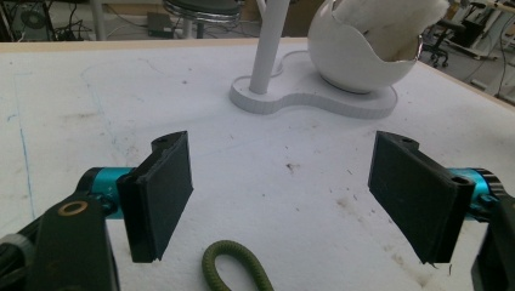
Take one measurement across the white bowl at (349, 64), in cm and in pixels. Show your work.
True span: about 12.4 cm
Edge pixels: (308, 33), (406, 73)
Span in the image = sqrt((406 - 308)^2 + (73 - 33)^2) = 106 px
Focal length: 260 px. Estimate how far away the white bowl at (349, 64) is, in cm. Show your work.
Distance = focal length * true span / span in the image = 260 * 12.4 / 106 = 30.4 cm
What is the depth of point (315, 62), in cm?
33.1
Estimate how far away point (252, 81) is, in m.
0.281
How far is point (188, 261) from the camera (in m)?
0.147
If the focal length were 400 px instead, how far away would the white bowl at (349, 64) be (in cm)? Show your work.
Distance = focal length * true span / span in the image = 400 * 12.4 / 106 = 46.8 cm
